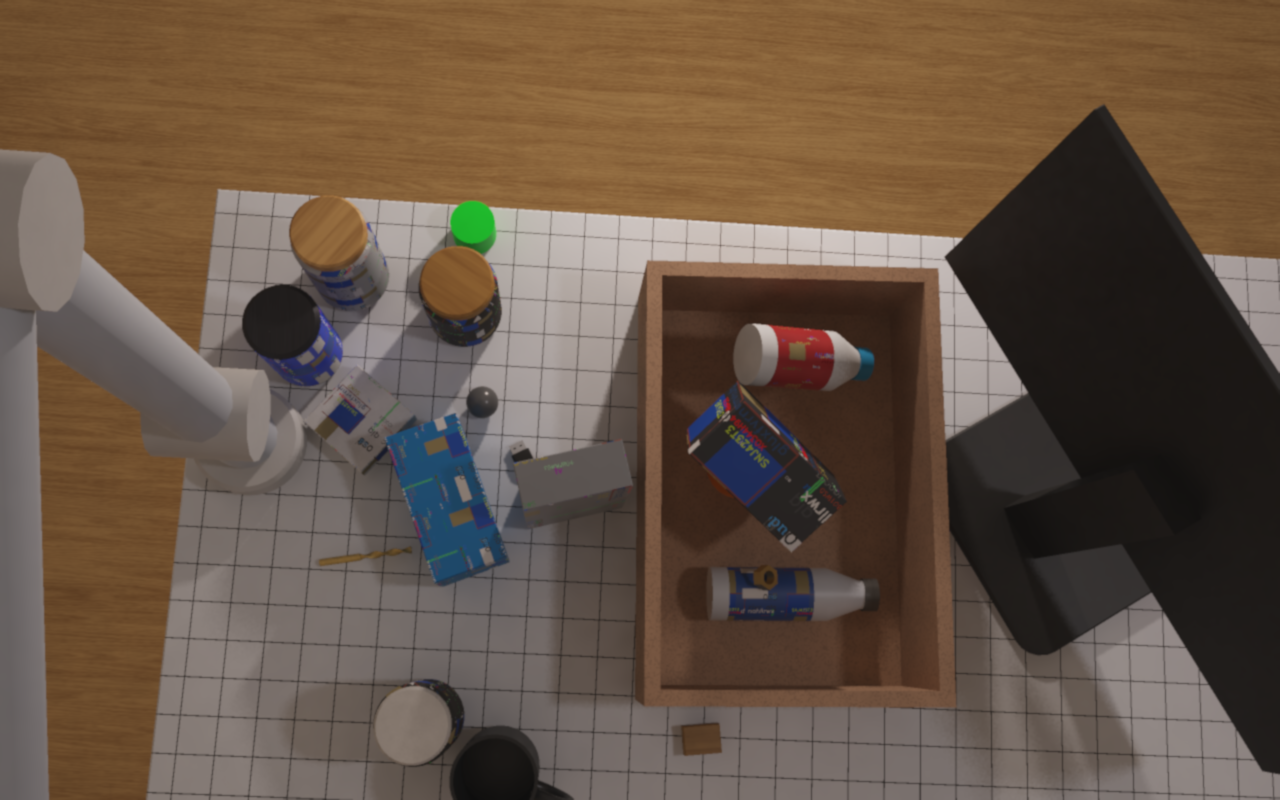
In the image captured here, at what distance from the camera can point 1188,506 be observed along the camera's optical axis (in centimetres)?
91.0

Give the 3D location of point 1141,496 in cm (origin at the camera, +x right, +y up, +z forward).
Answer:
(37.3, -7.2, 92.1)

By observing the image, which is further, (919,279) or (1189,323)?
(919,279)

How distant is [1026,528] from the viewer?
45.29 inches

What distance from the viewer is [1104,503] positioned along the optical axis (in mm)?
981

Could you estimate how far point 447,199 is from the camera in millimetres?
2137

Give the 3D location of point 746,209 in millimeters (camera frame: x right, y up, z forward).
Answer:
(187, 334, 2170)

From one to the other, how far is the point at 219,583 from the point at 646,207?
47.85 inches

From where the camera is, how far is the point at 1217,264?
1.250 m

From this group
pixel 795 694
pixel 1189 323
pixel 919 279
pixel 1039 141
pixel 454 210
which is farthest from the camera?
pixel 1039 141

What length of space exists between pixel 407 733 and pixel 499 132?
54.72 inches

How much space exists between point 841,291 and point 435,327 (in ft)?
1.225

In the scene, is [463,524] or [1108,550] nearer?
[463,524]

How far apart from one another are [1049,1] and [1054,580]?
1.487 m

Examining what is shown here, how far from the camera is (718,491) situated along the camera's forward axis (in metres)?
1.168

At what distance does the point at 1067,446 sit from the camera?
3.452 feet

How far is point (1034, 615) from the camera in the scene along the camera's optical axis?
1.159 meters
